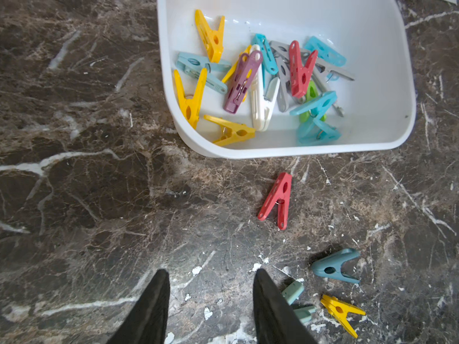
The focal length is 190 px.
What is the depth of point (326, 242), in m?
0.226
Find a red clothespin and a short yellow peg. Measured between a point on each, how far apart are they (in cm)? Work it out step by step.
Red clothespin: at (279, 195), depth ≈ 20.0 cm
Short yellow peg: at (338, 308), depth ≈ 21.4 cm
Gap in the image plane ≈ 13.9 cm
Depth gap = 21.4 - 20.0 = 1.4 cm
Distance = sqrt(gap in the image plane^2 + depth gap^2) = sqrt(13.9^2 + 1.4^2) = 14.0 cm
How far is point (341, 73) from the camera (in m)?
0.236
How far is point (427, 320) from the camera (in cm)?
26.2
